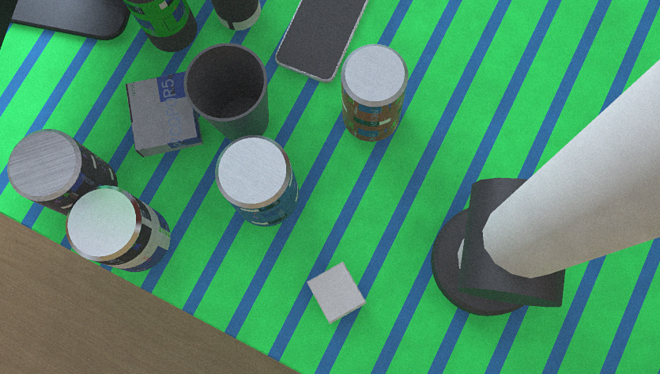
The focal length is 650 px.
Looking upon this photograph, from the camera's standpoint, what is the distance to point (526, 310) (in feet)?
2.272

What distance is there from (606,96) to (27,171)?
631 millimetres

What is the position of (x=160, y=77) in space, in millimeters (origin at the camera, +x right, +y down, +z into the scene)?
(-194, -126, 739)

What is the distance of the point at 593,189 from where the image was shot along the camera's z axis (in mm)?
304

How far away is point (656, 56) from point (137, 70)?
0.610m

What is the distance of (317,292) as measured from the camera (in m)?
0.676

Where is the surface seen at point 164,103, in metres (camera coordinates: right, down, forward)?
(-0.187, -0.094, 0.731)

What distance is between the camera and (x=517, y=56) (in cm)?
76.0

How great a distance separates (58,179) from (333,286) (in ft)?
0.964

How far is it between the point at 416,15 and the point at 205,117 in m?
0.301

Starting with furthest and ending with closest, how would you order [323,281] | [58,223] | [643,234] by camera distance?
[58,223], [323,281], [643,234]

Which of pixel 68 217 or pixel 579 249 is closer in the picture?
pixel 579 249

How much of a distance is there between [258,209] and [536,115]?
1.129 ft

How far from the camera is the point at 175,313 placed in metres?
1.340

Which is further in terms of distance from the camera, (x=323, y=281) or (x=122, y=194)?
(x=323, y=281)

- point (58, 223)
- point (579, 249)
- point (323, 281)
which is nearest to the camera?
point (579, 249)

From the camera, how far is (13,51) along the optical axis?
2.567 ft

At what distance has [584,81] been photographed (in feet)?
2.459

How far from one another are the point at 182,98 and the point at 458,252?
34.9 cm

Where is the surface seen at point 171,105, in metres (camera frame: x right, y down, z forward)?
(-0.179, -0.092, 0.730)

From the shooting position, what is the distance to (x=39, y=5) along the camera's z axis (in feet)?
2.572

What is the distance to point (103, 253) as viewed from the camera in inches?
24.01

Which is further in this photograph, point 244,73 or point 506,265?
point 244,73
